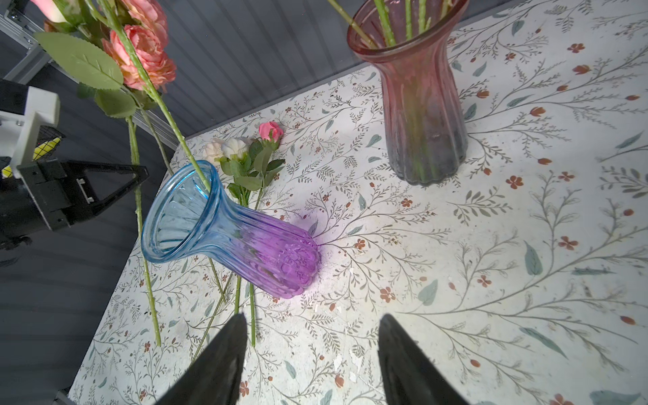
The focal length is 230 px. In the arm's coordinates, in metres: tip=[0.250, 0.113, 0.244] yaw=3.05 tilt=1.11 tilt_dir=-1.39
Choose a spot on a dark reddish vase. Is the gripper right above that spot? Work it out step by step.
Dark reddish vase: pixel (426, 137)
Going straight down, the gripper lands at: (403, 344)
Gap right in the picture ≈ 0.082 m
Gap up in the picture ≈ 0.185 m
Picture right, in the arm's axes = (cos(yaw), sin(yaw)) = (cos(3.05), sin(3.05)) = (-0.996, 0.091)
Picture up, in the arm's axes = (-sin(yaw), cos(yaw)) = (-0.091, -0.996)
Move = gap right * picture right + gap up * picture up = 0.082 * (-0.996, 0.091) + 0.185 * (-0.091, -0.996) = (-0.099, -0.177) m
Goal = tip + move = (0.250, 0.113) + (-0.099, -0.177) = (0.151, -0.064) m
Length of the move = sqrt((-0.099)^2 + (-0.177)^2) = 0.203 m
Lined up (within 0.02 m)? 0.203 >= 0.02, so no
